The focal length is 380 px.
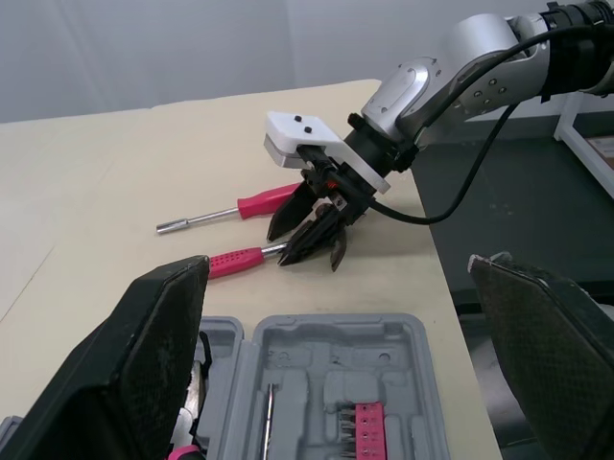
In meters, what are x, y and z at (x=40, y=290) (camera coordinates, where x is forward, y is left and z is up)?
(0.351, 0.252, -0.057)

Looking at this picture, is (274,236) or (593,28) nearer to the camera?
(593,28)

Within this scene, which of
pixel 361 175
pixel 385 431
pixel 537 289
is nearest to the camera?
pixel 537 289

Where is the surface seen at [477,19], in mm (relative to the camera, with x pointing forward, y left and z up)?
(252, -113, 142)

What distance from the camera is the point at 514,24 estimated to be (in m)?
0.257

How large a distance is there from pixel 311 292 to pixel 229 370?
0.289 ft

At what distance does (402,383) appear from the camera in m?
0.235

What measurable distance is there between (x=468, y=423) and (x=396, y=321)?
72 mm

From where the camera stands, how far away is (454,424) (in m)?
0.220

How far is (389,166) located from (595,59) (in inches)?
5.84

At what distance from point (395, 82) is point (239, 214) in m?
0.198

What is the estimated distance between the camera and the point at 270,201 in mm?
378

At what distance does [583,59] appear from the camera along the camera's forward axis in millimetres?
245

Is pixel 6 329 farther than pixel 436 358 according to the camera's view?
Yes

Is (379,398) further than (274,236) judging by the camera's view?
No

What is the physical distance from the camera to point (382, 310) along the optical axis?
0.284m

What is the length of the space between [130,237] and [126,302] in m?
0.351

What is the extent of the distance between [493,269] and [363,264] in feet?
0.753

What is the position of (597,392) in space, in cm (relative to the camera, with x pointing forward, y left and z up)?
(6.0, -4.6, -2.6)

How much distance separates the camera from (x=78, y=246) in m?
0.390

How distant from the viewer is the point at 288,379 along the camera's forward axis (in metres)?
0.240

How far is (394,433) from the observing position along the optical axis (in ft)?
0.688

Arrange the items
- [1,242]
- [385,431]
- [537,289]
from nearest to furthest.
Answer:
1. [537,289]
2. [385,431]
3. [1,242]
